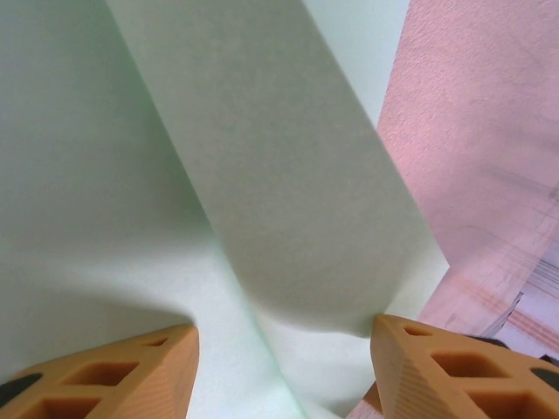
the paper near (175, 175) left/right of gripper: left
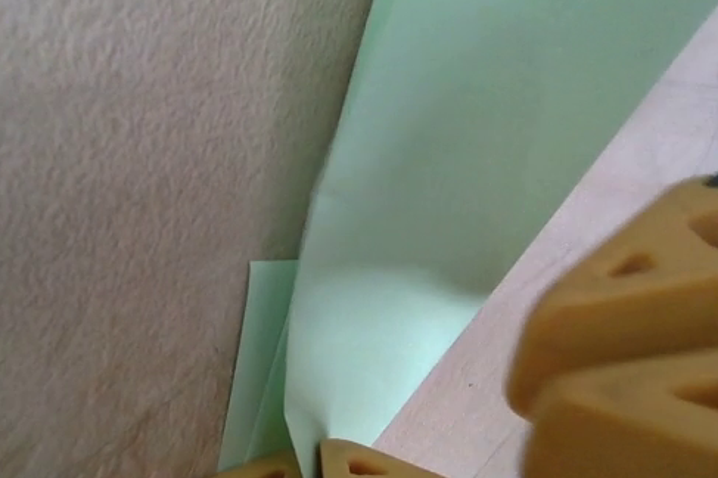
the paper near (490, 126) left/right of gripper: right
